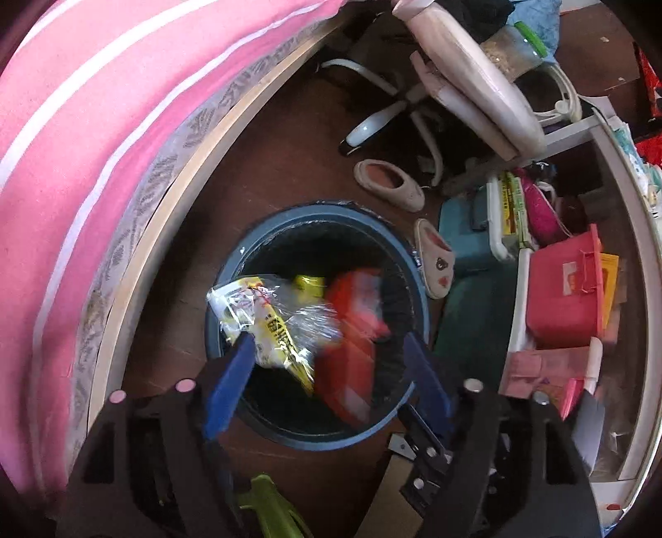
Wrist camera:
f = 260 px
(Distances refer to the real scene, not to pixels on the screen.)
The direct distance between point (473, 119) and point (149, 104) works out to 22.9 inches.
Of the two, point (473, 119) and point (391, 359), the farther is point (473, 119).
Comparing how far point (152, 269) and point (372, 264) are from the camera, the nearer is point (152, 269).
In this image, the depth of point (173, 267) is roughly 17.2 inches.
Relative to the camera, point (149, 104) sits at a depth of 4.0 inches.
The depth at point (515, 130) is 15.3 inches.
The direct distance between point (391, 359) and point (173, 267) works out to 16.9 inches.
